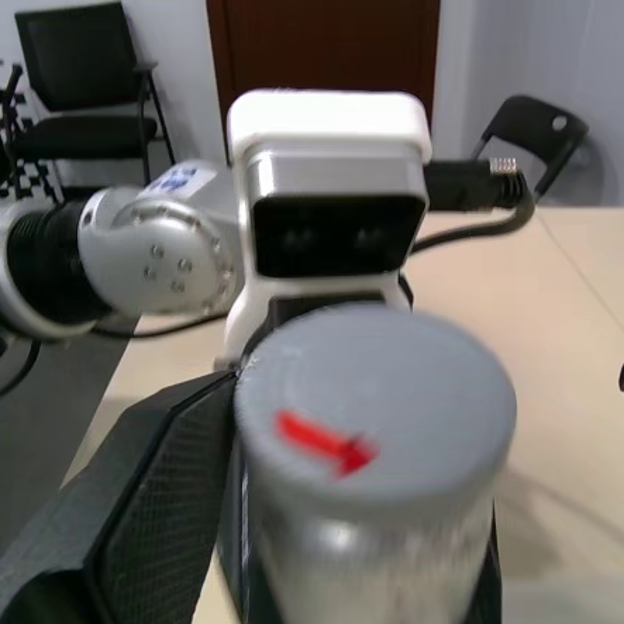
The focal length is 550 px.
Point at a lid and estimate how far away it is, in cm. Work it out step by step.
Pixel: (376, 412)
Edge pixels: (235, 411), (514, 411)
Apparent size = 514 - 235 = 279 px
Actual size: about 4.2 cm
Depth = focal length * actual size / apparent size = 550 * 4.2 / 279 = 8.3 cm
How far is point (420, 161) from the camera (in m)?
0.13
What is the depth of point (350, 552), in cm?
7.5
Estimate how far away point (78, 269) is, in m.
0.23
